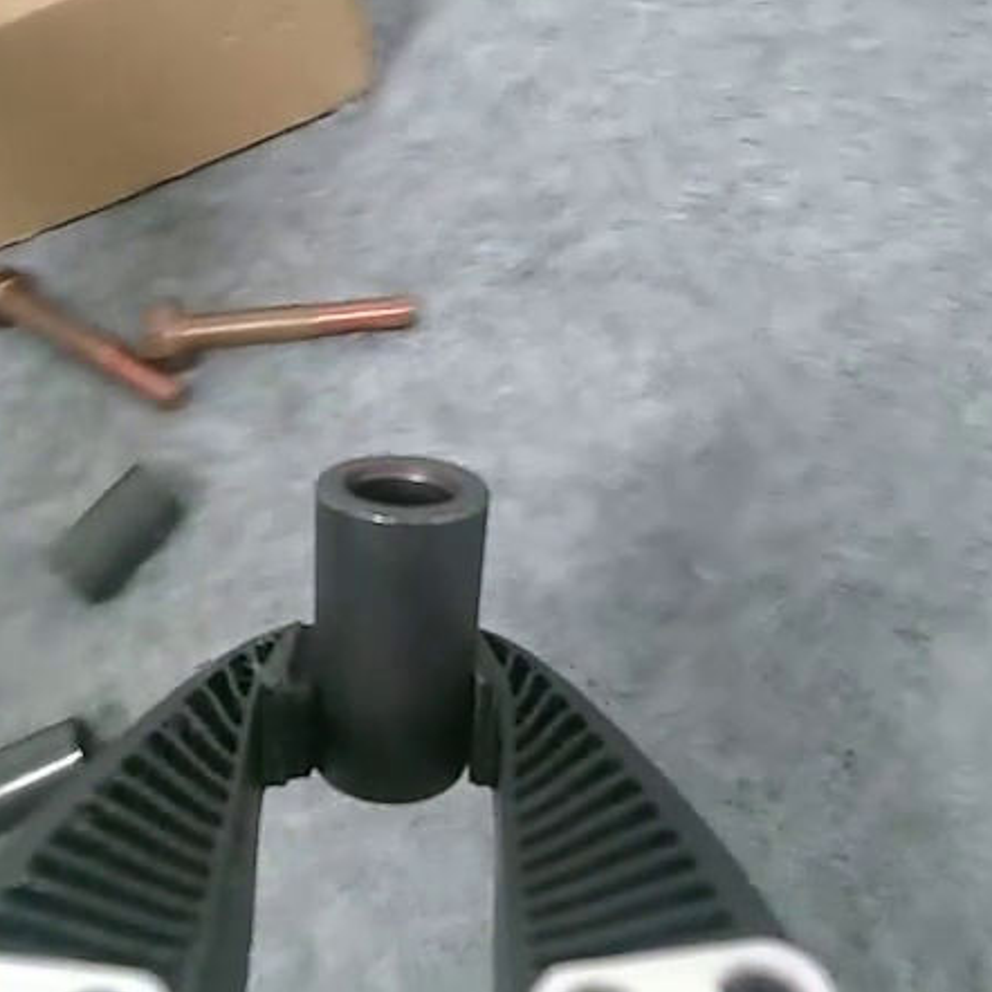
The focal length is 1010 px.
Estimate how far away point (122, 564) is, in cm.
25.4
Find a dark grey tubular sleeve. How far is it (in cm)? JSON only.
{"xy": [402, 600], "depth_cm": 11.5}
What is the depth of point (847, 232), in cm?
27.8
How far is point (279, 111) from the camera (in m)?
0.315
